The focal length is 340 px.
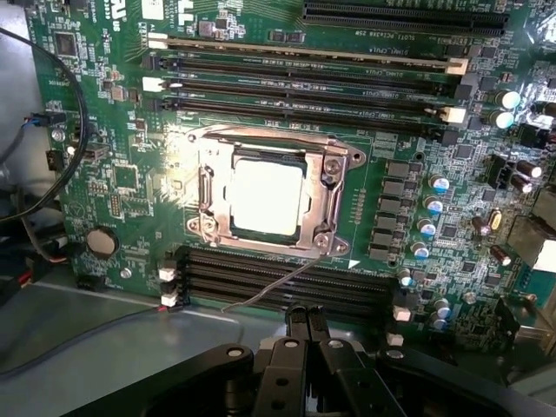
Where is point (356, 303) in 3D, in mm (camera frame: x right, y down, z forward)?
(50, 58, 217)

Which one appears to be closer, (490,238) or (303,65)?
(303,65)

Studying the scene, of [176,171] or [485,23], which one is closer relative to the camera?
[485,23]

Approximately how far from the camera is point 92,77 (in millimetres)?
193

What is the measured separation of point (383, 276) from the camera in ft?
0.695

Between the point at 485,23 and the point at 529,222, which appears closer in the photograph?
the point at 485,23

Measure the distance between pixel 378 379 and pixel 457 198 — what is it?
0.444ft

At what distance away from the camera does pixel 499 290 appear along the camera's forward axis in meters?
0.203

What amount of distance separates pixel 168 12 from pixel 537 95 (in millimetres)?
186

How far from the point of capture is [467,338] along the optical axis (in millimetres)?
219

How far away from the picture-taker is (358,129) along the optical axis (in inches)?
6.94

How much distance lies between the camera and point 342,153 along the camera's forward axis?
185 mm

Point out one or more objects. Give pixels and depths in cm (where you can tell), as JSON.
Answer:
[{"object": "cpu", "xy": [265, 195], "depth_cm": 19.5}, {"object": "thin wire lever", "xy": [274, 284]}]

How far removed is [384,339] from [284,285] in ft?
0.234

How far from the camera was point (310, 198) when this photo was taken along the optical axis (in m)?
0.192

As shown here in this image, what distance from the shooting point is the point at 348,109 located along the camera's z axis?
0.175 meters

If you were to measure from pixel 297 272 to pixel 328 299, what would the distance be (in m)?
0.028

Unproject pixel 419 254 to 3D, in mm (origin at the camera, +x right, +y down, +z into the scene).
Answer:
(80, 24, 193)
